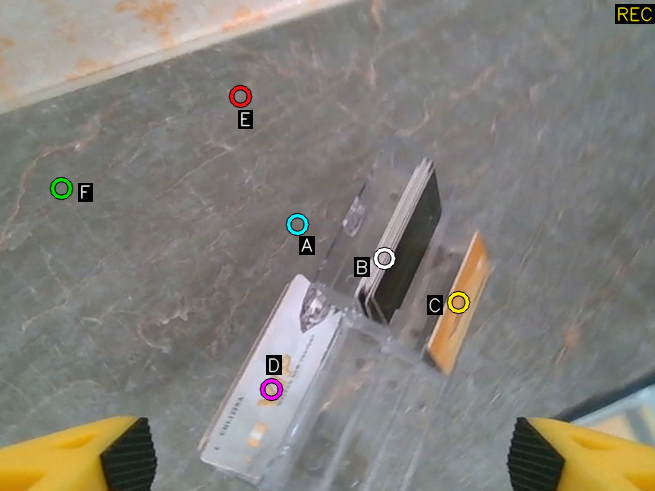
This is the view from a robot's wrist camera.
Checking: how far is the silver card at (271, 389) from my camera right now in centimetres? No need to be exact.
23cm.
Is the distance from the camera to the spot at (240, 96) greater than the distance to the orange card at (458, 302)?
Yes.
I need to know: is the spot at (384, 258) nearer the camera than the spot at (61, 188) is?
Yes.
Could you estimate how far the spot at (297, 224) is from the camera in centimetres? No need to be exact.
Roughly 37cm.
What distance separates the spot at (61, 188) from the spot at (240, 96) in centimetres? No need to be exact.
roughly 16cm
